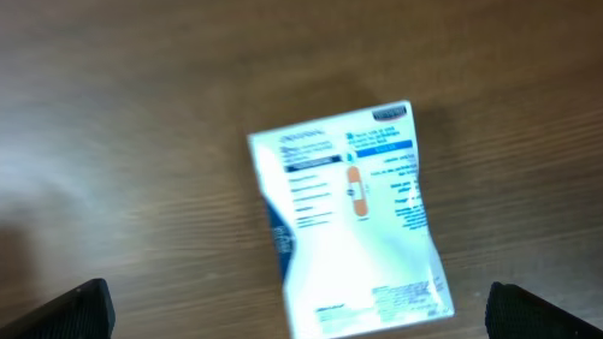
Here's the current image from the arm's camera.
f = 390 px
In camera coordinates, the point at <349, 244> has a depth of 189 millimeters.
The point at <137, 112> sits 239 millimeters from the camera.
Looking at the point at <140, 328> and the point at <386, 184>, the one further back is the point at <140, 328>.
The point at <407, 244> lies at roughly 187 millimeters from the camera.
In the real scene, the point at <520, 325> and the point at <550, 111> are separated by 183 millimeters, point to point.
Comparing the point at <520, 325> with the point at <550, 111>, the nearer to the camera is the point at <520, 325>.
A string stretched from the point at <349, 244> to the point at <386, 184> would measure 34 millimeters.
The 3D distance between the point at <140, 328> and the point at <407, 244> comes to 168 millimeters.
